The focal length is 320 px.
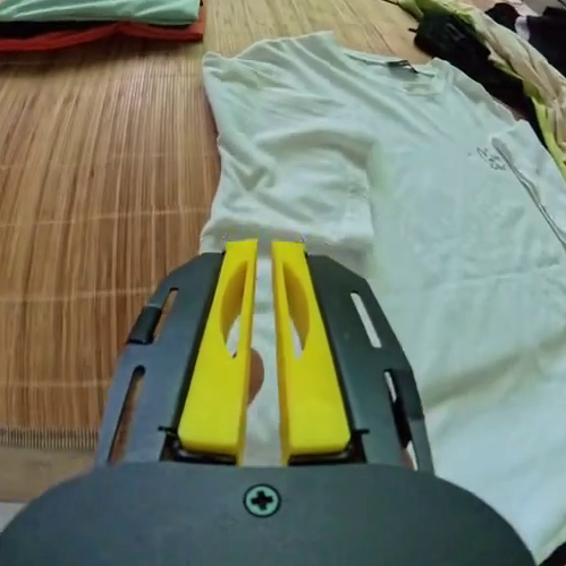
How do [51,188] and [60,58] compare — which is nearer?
[51,188]

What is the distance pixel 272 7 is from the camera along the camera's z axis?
39.8cm

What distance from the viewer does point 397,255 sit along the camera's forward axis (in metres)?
0.275

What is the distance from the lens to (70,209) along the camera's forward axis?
0.743 feet

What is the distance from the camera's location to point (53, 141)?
0.241 metres

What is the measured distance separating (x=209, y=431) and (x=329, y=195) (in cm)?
23.9

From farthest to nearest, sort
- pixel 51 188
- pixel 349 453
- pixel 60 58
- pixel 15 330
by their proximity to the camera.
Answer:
pixel 60 58
pixel 51 188
pixel 15 330
pixel 349 453

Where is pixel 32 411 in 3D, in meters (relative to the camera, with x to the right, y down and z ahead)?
(-0.172, 0.095, 0.172)

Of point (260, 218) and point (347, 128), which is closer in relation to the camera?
point (260, 218)

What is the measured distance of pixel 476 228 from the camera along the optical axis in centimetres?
32.2

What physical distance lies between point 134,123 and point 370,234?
0.250 m

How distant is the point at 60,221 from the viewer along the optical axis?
22.1cm

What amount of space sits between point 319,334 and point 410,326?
0.194 metres

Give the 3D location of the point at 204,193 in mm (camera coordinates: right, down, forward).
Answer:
(-67, -76, 261)

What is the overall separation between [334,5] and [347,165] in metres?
0.429

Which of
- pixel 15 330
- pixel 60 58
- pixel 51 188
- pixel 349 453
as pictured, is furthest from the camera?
pixel 60 58

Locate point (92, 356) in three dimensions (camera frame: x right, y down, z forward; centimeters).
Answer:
(-13.2, 5.4, 19.7)

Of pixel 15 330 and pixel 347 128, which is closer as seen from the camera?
pixel 15 330

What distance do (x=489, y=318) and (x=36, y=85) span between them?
1.827 feet

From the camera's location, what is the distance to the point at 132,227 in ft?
0.771

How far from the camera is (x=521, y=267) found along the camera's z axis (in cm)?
32.3

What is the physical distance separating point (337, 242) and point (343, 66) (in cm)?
28.0

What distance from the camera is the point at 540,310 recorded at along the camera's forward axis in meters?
0.308
